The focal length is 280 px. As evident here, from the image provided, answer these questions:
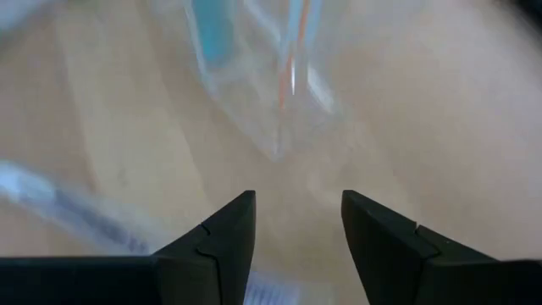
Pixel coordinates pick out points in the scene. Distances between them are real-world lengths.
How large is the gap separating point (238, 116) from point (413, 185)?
103 mm

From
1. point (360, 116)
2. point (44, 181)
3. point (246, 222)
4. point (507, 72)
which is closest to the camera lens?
point (246, 222)

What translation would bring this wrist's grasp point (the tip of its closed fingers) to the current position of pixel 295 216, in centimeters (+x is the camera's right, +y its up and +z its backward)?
(0.1, -1.2, -2.7)

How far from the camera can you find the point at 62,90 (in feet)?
0.489

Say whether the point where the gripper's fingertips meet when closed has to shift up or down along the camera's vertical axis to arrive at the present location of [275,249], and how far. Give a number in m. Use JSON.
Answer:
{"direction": "down", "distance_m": 0.026}

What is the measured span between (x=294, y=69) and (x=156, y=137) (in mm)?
90

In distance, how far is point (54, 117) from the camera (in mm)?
143

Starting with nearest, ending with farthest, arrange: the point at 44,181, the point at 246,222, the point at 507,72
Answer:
the point at 246,222, the point at 44,181, the point at 507,72

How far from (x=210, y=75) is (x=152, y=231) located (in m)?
0.091

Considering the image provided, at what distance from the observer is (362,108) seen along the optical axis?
0.537 ft

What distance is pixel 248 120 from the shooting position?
15.3 centimetres

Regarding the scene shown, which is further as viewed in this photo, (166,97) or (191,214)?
(166,97)

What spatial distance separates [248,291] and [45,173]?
0.369 feet

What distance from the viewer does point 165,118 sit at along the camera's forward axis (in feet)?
0.488

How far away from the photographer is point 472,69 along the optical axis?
0.184 m

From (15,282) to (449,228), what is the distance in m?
0.166

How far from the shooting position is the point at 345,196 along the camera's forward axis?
4.11 inches

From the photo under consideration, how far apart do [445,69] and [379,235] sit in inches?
6.20

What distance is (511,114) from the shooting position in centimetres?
17.2

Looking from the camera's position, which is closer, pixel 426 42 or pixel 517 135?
pixel 517 135

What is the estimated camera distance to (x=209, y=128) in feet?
0.489

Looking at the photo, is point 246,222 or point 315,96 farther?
point 315,96

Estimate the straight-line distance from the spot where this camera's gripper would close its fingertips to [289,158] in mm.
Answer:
42

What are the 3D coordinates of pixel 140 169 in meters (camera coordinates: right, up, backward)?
(-0.066, -0.007, -0.137)

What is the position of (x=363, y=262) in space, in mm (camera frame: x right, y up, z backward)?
(29, -34, -86)

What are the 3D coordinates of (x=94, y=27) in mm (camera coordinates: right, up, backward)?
(-109, 78, -167)

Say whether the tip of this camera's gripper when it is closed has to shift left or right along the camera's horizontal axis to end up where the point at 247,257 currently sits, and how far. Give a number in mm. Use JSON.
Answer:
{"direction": "left", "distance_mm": 18}
